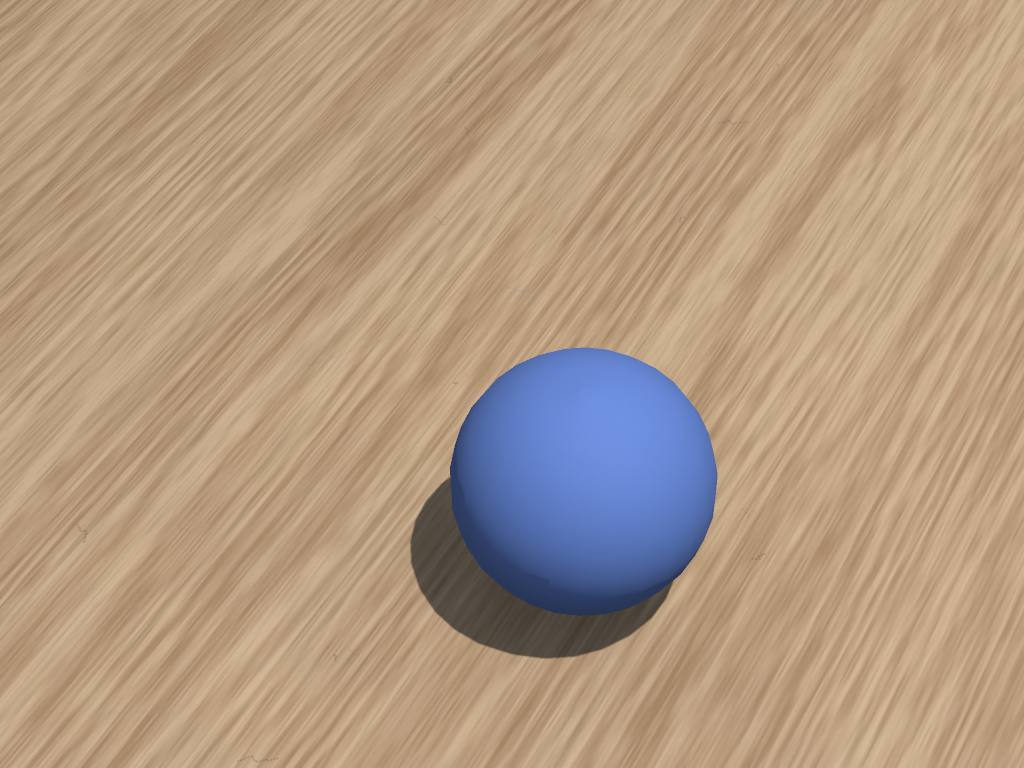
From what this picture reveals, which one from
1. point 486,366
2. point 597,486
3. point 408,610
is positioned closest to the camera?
point 597,486

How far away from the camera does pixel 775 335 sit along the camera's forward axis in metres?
0.384

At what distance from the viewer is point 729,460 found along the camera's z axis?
14.26 inches

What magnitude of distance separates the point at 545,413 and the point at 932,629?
8.5 centimetres

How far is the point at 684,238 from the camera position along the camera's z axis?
1.322 feet

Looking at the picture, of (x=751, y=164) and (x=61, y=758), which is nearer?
(x=61, y=758)

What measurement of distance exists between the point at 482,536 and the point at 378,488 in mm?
47

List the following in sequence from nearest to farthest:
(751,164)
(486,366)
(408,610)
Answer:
(408,610), (486,366), (751,164)

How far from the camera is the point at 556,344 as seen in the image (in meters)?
0.383

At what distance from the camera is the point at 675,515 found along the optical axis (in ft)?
1.022

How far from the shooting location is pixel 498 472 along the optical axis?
1.021ft

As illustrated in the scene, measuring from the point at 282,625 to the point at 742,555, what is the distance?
86 millimetres

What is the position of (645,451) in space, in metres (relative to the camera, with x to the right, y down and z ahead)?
(0.022, 0.011, 0.308)

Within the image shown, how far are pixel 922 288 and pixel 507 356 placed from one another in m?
0.089

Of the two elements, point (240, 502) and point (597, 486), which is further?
point (240, 502)

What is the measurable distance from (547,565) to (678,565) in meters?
0.024

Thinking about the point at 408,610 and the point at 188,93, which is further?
the point at 188,93

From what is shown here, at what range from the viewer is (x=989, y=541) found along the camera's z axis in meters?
0.349

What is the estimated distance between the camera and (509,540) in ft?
1.023

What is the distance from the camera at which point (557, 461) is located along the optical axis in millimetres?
307

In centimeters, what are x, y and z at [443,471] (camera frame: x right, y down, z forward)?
(-1.3, 1.7, 36.1)

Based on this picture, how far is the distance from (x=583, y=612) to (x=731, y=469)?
0.054 meters

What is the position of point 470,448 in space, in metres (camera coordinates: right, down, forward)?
(-0.007, 0.011, 0.318)
